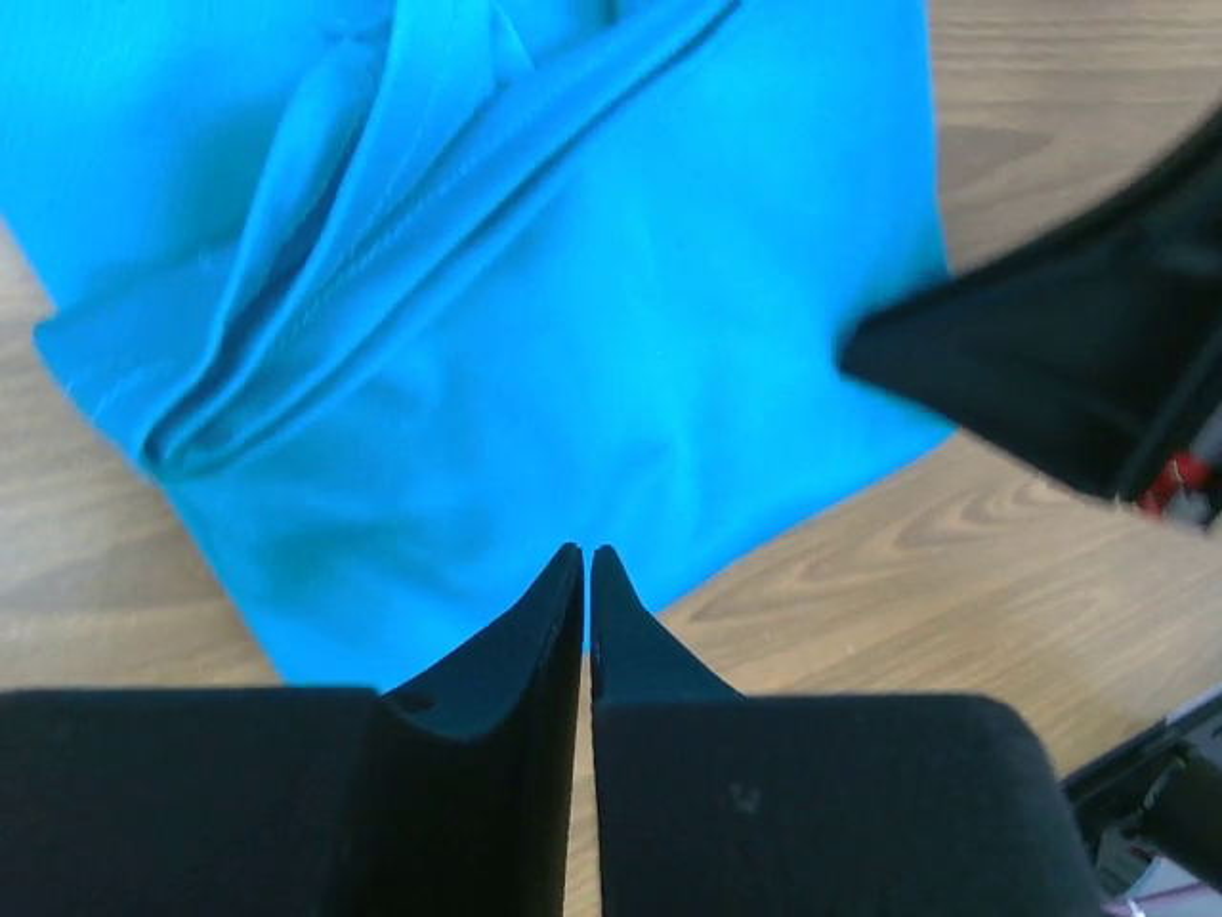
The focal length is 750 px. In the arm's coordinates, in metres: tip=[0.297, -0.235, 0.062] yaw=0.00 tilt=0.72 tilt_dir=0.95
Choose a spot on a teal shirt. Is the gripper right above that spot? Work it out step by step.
Teal shirt: pixel (575, 325)
Spot straight below the gripper: (499, 473)
Error right in the image ≈ 0.022 m
Error up in the image ≈ 0.037 m
Image right, in the arm's axes = (cos(yaw), sin(yaw)) = (cos(0.00), sin(0.00)) = (1.000, 0.000)
Image up, in the arm's axes = (-sin(yaw), cos(yaw)) = (0.000, 1.000)
Move = error right × image right + error up × image up = 0.022 × (1.000, 0.000) + 0.037 × (0.000, 1.000) = (0.022, 0.037) m
Goal = tip + move = (0.297, -0.235) + (0.022, 0.037) = (0.319, -0.198) m
Length of the move = √(0.022² + 0.037²) = 0.043 m
Lined up (within 0.02 m)? 0.043 ≥ 0.02, so no
